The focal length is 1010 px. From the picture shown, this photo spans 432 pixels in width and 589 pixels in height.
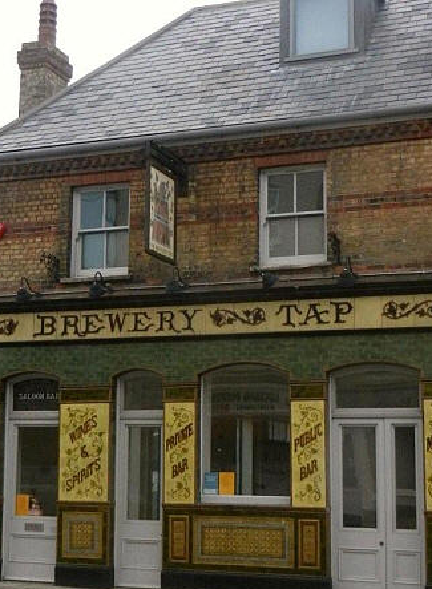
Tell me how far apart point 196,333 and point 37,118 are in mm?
5230

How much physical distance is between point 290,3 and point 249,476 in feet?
24.8

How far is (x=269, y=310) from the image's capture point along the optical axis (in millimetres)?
14107

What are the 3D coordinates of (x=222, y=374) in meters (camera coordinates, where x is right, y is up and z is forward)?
(0.10, -1.15, 14.53)

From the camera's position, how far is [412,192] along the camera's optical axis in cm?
1376

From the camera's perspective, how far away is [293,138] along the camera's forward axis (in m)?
14.4

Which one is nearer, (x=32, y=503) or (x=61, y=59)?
(x=32, y=503)

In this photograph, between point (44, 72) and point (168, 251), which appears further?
point (44, 72)

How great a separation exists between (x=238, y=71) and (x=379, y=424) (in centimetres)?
635

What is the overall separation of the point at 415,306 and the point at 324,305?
4.05 ft

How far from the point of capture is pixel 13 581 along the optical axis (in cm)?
1513

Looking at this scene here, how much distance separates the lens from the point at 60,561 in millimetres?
14804

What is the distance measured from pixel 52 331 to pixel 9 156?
9.59ft

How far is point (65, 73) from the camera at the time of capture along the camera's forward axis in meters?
19.4

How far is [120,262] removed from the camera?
50.8ft

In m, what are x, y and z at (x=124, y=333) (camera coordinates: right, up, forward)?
(-1.35, -0.57, 14.87)

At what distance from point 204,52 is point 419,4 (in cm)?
369

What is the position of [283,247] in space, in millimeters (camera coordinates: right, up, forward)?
(978, 671, 14559)

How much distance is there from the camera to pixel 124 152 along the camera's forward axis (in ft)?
50.3

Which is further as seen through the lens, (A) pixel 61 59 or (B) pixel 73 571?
(A) pixel 61 59

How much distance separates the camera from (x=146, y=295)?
14.7 m
